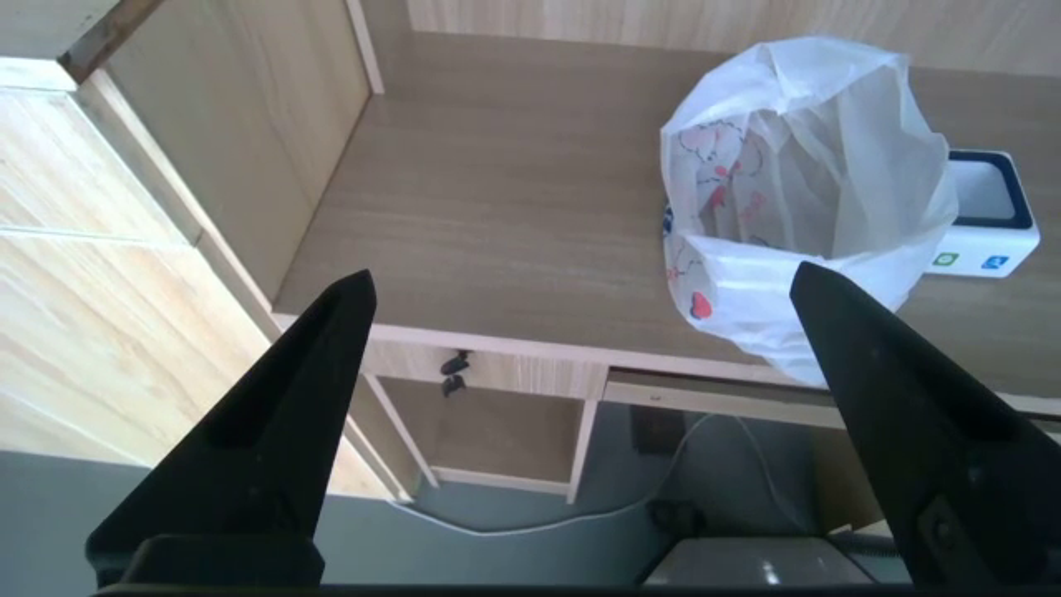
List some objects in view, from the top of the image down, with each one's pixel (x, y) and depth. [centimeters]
1. white plastic bag: [783, 155]; 61.2 cm
2. white box: [995, 228]; 49.8 cm

